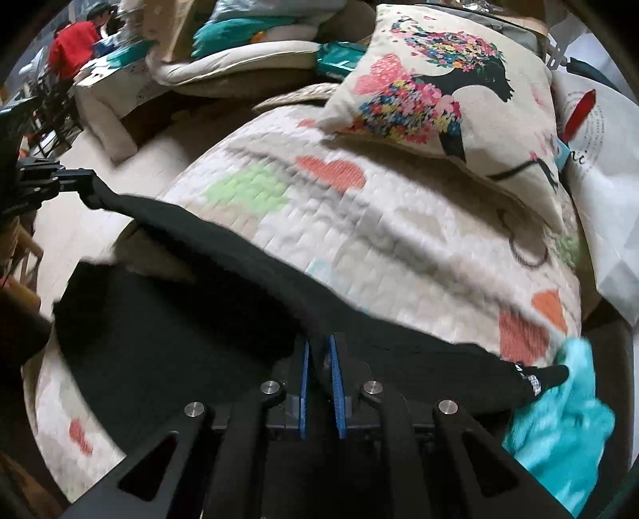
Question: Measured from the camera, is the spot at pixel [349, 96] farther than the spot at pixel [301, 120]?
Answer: No.

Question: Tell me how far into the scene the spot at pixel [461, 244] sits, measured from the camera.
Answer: Looks like 10.3 inches.

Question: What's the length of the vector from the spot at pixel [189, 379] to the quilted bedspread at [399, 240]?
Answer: About 8.8 inches apart.

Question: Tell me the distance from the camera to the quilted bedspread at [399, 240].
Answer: Roughly 9.3 inches from the viewpoint.

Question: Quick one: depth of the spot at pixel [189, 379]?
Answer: Around 5.5 inches.

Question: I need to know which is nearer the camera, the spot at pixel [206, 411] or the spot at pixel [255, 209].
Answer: The spot at pixel [206, 411], I think.

